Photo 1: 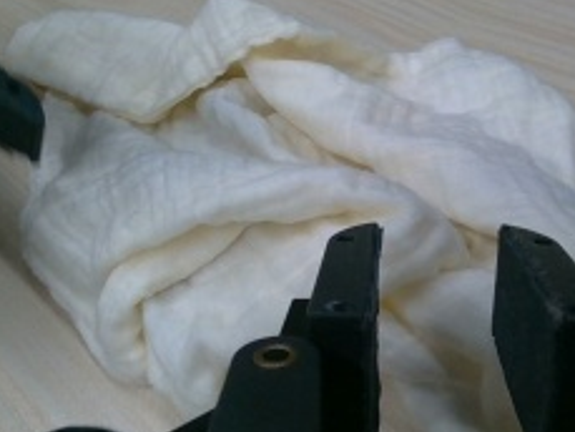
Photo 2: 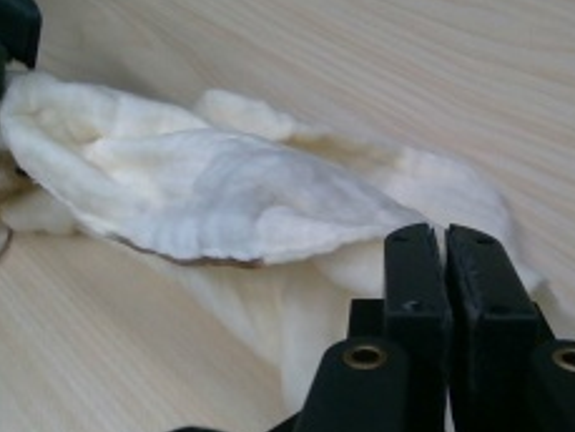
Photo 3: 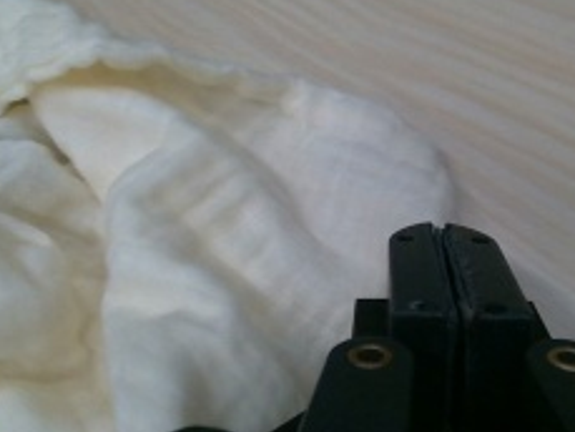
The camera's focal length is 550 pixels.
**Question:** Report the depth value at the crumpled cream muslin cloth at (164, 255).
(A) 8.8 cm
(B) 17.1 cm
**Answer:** (A)

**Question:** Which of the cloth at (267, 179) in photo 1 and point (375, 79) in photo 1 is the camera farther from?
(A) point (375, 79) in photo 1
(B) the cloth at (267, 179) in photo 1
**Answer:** (A)

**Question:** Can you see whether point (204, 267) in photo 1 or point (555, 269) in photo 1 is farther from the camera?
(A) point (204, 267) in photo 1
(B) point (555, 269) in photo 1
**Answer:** (A)

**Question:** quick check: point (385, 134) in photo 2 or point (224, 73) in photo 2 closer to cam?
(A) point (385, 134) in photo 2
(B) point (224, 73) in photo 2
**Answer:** (A)

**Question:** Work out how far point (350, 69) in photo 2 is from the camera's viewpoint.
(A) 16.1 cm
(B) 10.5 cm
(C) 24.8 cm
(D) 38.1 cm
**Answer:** (C)

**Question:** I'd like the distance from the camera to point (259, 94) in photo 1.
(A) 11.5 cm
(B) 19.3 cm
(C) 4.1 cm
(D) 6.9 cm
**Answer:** (B)

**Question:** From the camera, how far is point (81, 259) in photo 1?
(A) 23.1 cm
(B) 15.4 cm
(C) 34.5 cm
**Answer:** (B)

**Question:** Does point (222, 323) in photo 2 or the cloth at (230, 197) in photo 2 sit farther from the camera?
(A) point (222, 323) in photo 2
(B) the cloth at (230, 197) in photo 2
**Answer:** (A)

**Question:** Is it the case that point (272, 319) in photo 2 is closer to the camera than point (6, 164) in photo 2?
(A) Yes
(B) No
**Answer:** (A)

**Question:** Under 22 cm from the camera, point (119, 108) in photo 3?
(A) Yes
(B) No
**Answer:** (A)

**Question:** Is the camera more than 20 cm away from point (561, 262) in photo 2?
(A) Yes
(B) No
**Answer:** (B)

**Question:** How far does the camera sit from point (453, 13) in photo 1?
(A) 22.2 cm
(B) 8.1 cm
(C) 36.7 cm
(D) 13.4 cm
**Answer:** (A)

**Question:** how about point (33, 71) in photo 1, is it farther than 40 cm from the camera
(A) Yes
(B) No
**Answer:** (B)

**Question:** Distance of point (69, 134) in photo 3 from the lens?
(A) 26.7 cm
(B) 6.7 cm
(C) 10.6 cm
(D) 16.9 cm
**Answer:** (C)

